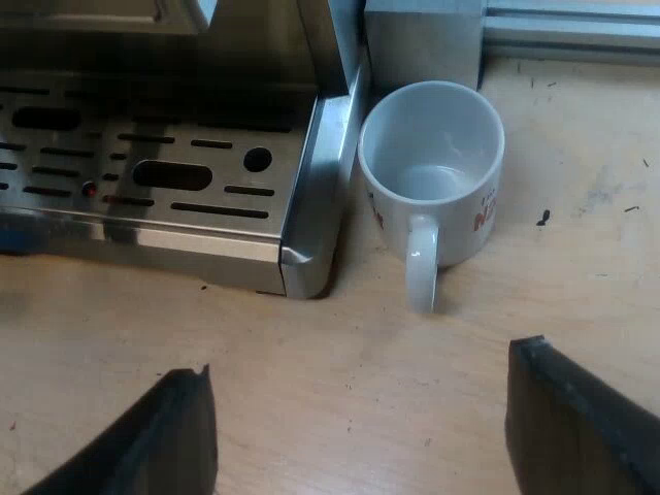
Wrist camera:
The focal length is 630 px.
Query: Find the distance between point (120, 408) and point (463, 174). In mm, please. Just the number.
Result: 277
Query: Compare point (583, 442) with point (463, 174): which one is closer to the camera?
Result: point (583, 442)
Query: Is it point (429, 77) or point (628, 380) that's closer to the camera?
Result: point (628, 380)
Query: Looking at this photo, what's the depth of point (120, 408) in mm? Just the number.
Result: 420
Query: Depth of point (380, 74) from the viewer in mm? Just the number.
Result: 469
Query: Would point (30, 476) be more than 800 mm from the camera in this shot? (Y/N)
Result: N
